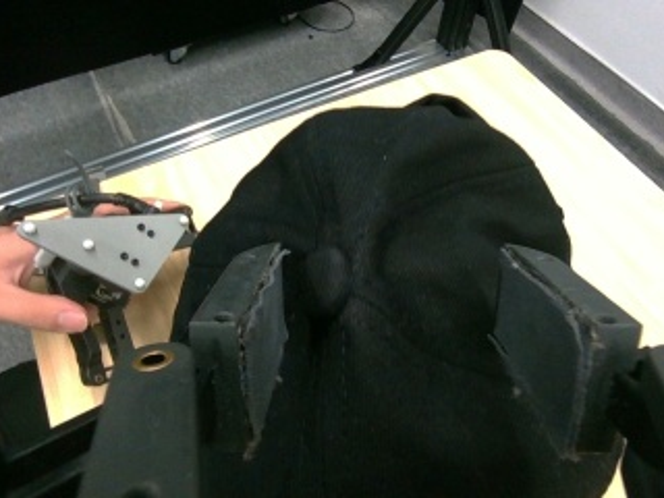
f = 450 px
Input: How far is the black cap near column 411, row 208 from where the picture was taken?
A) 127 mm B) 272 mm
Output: A) 127 mm
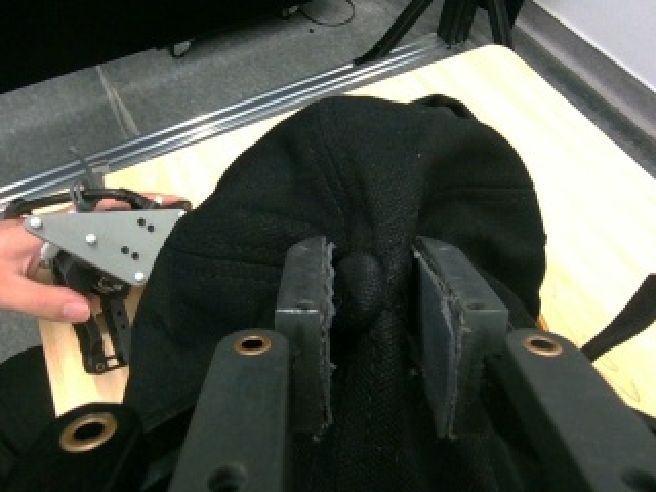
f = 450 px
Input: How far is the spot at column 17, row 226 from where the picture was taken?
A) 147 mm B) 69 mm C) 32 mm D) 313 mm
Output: D) 313 mm
